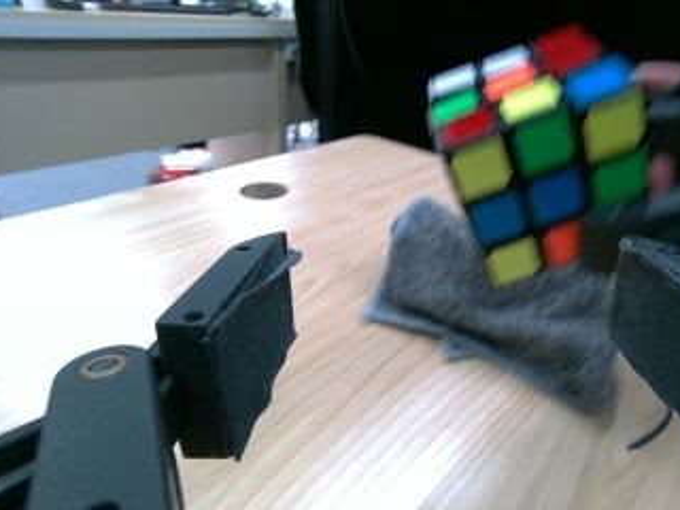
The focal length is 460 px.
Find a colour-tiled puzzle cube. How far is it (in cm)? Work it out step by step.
Pixel: (538, 111)
Edges: (456, 187), (644, 114)
Span in the image = sqrt((644 - 456)^2 + (187 - 114)^2) = 202 px
Actual span: about 5.5 cm
Depth = focal length * actual span / span in the image = 460 * 5.5 / 202 = 12.5 cm
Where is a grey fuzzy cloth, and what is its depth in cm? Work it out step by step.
Pixel: (530, 324)
Edges: (390, 258), (614, 356)
Span in the image = sqrt((614 - 390)^2 + (356 - 258)^2) = 244 px
Actual span: about 15.2 cm
Depth = focal length * actual span / span in the image = 460 * 15.2 / 244 = 28.7 cm
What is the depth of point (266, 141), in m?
1.927
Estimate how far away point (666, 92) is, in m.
0.198
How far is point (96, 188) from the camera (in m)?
1.483
